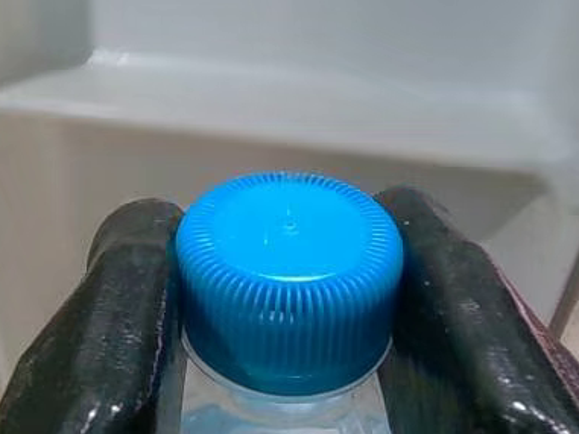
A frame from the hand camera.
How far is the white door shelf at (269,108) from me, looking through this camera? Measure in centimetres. 33.7
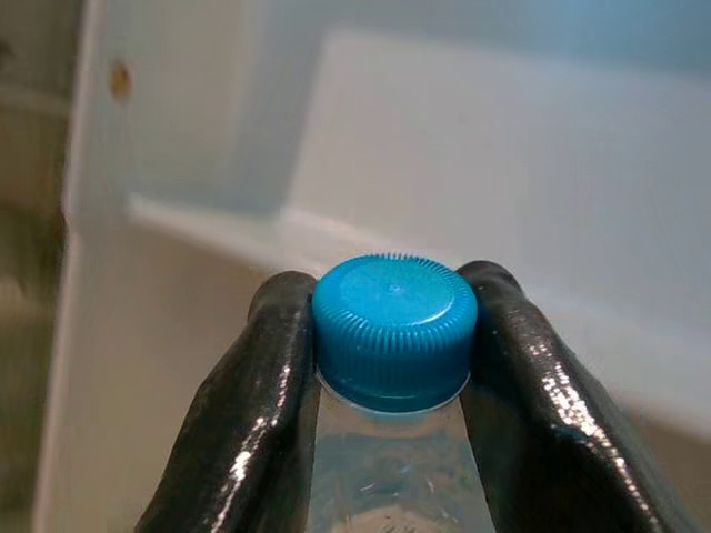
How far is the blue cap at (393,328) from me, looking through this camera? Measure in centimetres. 7.2
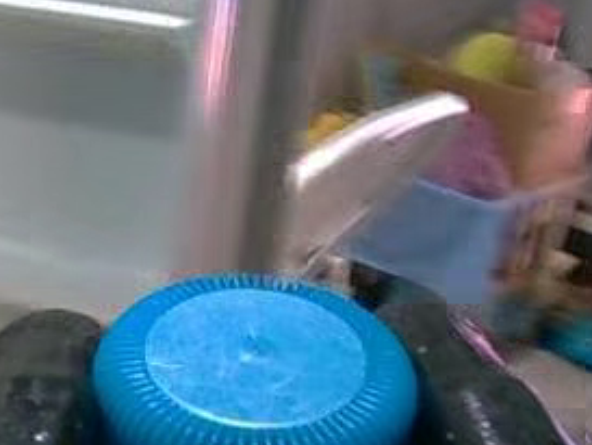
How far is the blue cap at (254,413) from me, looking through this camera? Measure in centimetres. 7.3
